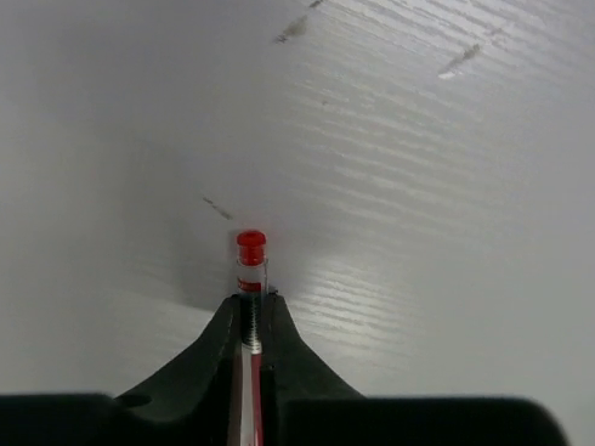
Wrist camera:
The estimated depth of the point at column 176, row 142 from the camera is 13.0 cm.
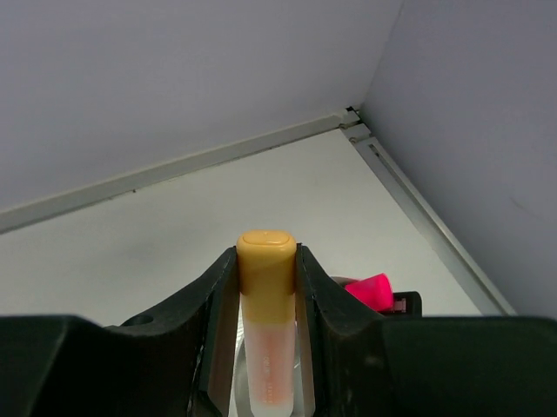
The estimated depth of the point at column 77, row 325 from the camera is 3.5 cm.
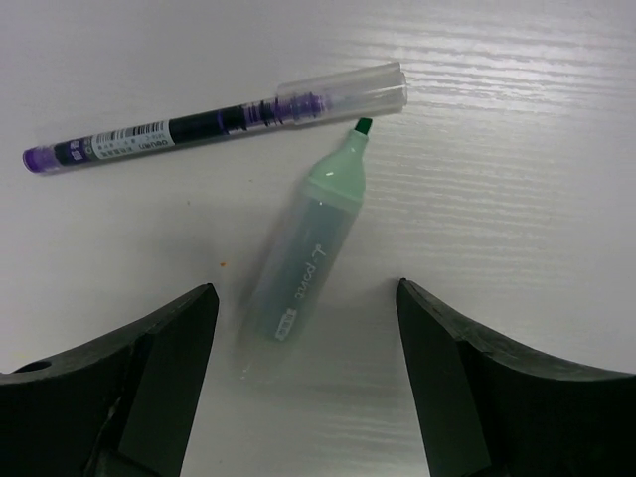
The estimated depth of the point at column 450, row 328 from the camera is 9.7 cm.
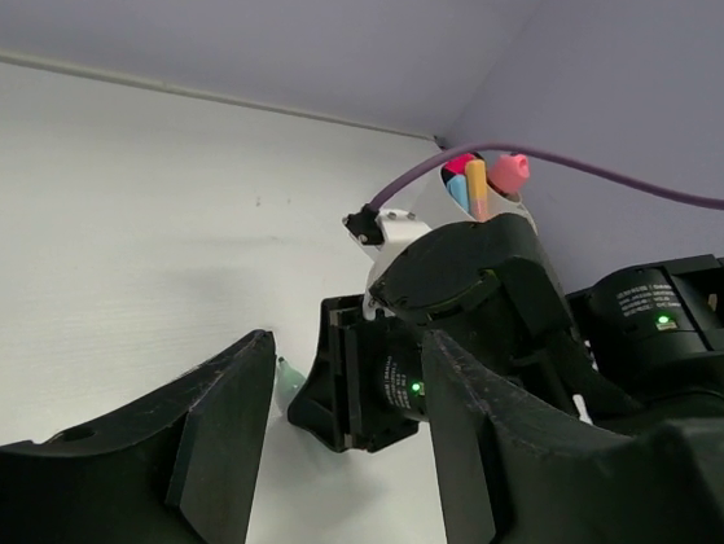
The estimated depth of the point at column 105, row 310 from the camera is 37.1 cm.
